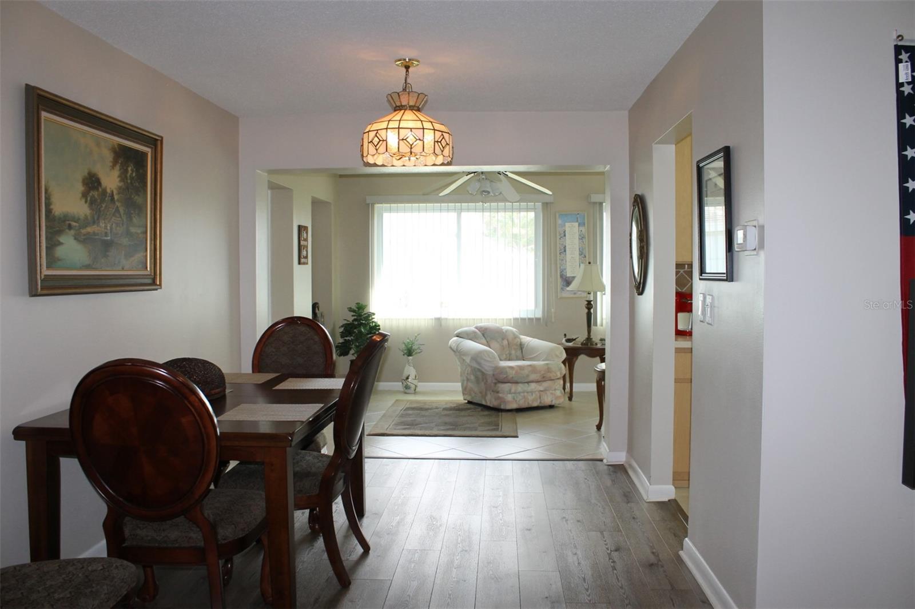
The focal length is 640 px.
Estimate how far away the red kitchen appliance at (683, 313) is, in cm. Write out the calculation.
Opposite edges: (683, 291), (683, 336)
Physical size ≈ 30.9 cm
Size in pixels = 336 - 291 = 45 px
Depth = focal length × physical size / size in pixels = 640 × 30.9 / 45 = 439.5 cm
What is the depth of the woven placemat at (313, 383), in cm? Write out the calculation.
Opposite edges: (279, 383), (343, 383)
Physical size ≈ 32.2 cm
Size in pixels = 343 - 279 = 64 px
Depth = focal length × physical size / size in pixels = 640 × 32.2 / 64 = 322.0 cm
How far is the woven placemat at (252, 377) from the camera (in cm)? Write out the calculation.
Opposite edges: (224, 374), (279, 374)
Physical size ≈ 29.2 cm
Size in pixels = 279 - 224 = 55 px
Depth = focal length × physical size / size in pixels = 640 × 29.2 / 55 = 339.8 cm
